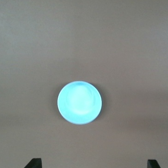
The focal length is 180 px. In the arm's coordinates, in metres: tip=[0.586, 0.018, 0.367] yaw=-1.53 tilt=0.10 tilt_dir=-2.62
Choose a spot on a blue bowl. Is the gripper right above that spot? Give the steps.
Blue bowl: at (79, 102)
Spot straight below the gripper: (96, 94)
Gap right in the picture ≈ -0.051 m
Gap up in the picture ≈ -0.028 m
Picture right, in the arm's axes = (cos(yaw), sin(yaw)) = (cos(-1.53), sin(-1.53)) = (0.041, -0.999)
Picture up, in the arm's axes = (-sin(yaw), cos(yaw)) = (0.999, 0.041)
Move = gap right × picture right + gap up × picture up = -0.051 × (0.041, -0.999) + (-0.028) × (0.999, 0.041) = (-0.030, 0.050) m
Goal = tip + move = (0.586, 0.018) + (-0.030, 0.050) = (0.556, 0.068) m
Length of the move = √((-0.030)² + 0.050²) = 0.058 m
Lined up (within 0.02 m)? 0.058 ≥ 0.02, so no
